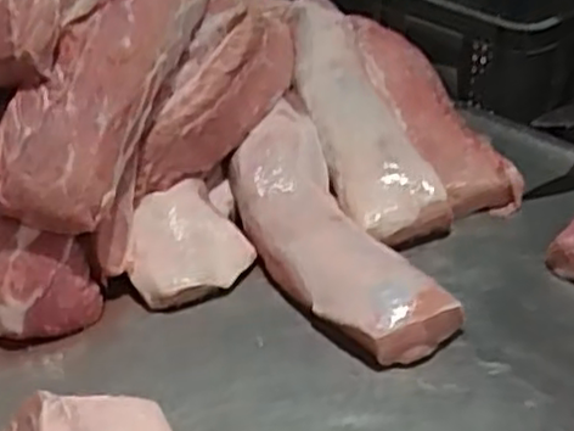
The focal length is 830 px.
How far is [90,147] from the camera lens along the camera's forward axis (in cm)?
86.9

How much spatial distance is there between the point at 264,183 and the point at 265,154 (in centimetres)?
4.9

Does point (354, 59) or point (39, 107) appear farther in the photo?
point (354, 59)

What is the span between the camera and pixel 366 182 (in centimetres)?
104.6

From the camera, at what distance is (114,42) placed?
0.943 meters

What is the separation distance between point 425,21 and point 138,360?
0.780m

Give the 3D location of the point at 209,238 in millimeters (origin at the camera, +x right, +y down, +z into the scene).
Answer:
(-90, 26, 967)

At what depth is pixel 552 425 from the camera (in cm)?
75.7

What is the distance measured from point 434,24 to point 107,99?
650 mm

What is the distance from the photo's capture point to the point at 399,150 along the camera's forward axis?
105.6 centimetres

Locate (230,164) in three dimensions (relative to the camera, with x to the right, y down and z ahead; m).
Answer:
(-0.073, -0.065, 1.063)

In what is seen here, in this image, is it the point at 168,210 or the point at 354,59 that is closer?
the point at 168,210

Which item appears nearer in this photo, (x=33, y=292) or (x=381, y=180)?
(x=33, y=292)

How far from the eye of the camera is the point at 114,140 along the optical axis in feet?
2.911

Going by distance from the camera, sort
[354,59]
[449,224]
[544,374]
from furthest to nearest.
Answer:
[354,59] → [449,224] → [544,374]

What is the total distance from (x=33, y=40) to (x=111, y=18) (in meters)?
0.114

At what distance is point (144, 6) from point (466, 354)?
0.549 metres

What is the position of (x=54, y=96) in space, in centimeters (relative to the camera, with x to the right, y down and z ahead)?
(-25.0, -12.7, 88.6)

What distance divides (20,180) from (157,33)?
0.257m

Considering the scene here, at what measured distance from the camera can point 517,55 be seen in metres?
1.285

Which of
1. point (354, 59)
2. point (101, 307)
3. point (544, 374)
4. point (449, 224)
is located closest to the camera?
point (544, 374)

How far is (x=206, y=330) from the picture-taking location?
0.913 meters

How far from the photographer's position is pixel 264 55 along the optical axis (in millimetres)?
1135
